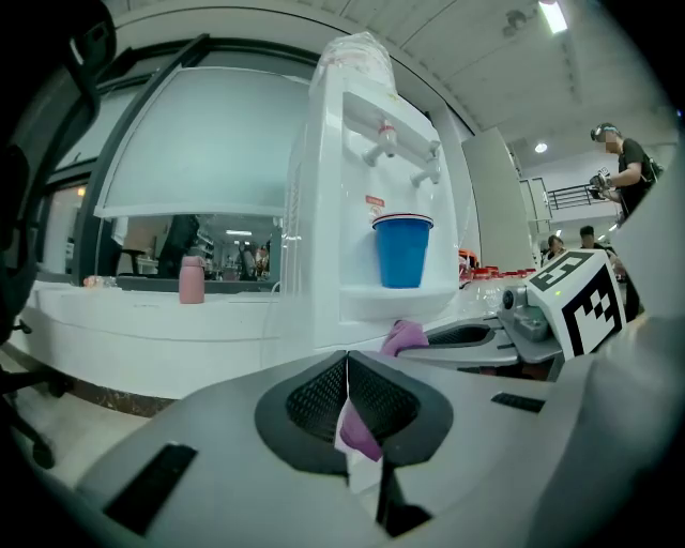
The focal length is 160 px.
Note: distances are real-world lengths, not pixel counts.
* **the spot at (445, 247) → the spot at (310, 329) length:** 289 mm
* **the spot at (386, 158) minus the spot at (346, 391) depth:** 141 mm
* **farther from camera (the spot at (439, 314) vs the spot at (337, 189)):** The spot at (439, 314)
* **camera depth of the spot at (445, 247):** 285 mm
